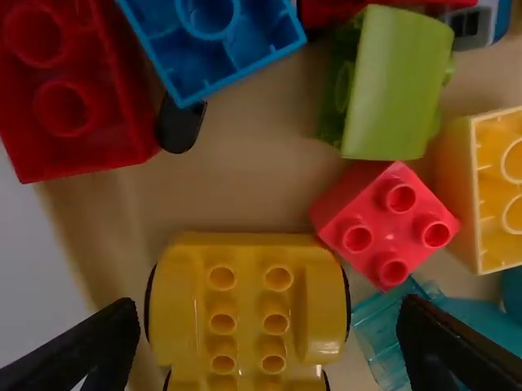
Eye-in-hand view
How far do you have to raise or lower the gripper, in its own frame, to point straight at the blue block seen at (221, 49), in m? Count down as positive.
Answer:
-0.071
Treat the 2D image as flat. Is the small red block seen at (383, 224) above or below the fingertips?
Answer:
above
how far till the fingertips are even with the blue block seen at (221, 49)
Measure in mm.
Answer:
11
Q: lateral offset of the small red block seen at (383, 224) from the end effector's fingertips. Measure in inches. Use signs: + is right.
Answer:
1.3
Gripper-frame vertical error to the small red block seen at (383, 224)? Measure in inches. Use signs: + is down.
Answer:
-1.0
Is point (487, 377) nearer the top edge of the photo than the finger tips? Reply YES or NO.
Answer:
NO
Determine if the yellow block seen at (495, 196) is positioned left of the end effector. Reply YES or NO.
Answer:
NO
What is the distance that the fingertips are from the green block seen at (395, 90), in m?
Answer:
0.070
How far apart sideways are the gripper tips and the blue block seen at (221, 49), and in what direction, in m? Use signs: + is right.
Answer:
-0.011
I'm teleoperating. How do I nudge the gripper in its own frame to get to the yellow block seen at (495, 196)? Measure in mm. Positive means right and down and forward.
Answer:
68, -31, 16
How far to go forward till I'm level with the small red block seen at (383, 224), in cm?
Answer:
1.1
